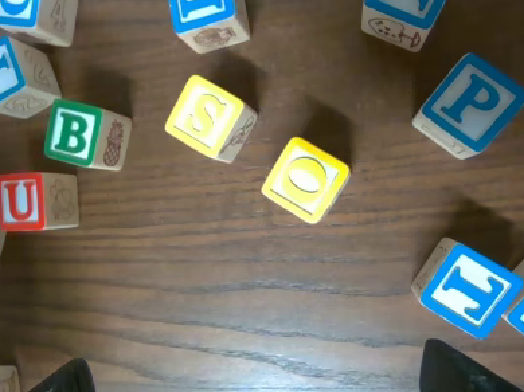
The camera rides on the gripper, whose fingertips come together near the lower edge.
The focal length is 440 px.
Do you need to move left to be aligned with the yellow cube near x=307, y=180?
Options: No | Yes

No

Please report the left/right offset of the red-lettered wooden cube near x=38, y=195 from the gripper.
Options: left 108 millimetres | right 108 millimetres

left 108 millimetres

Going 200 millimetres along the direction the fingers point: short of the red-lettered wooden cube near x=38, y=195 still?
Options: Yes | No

No

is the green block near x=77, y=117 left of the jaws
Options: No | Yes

Yes

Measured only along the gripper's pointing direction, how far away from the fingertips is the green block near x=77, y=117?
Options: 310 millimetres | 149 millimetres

149 millimetres

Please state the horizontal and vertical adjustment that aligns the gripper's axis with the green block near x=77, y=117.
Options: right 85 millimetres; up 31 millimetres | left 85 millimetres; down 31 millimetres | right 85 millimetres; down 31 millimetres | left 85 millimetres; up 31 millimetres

left 85 millimetres; up 31 millimetres

